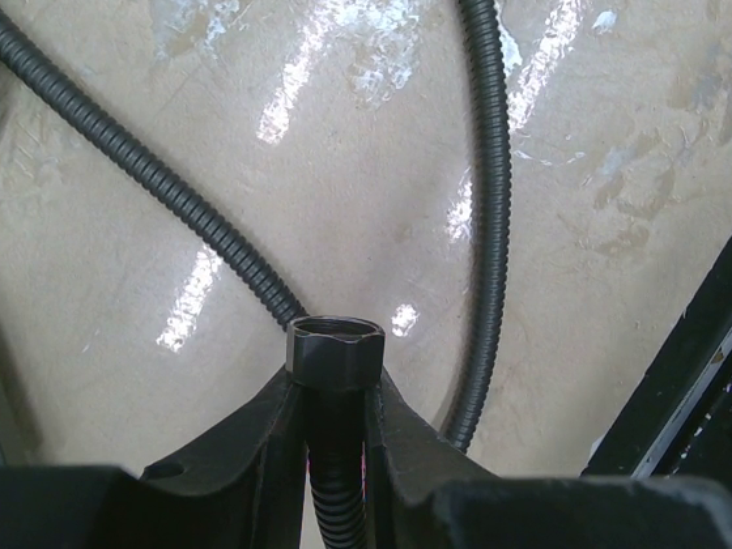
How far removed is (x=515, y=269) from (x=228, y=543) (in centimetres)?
20.0

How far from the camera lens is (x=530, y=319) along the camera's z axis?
0.243m

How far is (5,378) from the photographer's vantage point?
0.230 m

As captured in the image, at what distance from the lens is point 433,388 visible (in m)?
0.246

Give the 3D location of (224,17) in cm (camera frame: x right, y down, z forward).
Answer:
(-5.8, -10.4, 20.8)

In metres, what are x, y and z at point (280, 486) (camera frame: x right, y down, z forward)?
(-0.016, 0.040, 0.096)

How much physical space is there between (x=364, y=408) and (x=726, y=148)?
0.222 meters

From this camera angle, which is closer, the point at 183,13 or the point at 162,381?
the point at 183,13

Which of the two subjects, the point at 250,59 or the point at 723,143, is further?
the point at 723,143

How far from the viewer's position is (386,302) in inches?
9.29

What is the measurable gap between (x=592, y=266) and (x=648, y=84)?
0.274 ft

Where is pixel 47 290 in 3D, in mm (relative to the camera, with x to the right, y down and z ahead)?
(-141, 7, 224)

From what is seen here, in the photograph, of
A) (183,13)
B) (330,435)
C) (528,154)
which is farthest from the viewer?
(528,154)

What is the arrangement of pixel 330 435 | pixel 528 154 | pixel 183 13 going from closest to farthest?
pixel 330 435 < pixel 183 13 < pixel 528 154

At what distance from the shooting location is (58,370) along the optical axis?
23.1 cm

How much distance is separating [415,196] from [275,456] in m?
0.158

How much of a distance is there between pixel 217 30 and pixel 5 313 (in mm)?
154

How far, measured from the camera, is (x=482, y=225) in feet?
0.752

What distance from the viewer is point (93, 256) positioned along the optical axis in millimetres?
222

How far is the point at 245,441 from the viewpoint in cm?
8.6

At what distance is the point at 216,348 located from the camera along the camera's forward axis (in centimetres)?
23.4

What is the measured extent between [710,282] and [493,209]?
11.9 centimetres

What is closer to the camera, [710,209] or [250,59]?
[250,59]
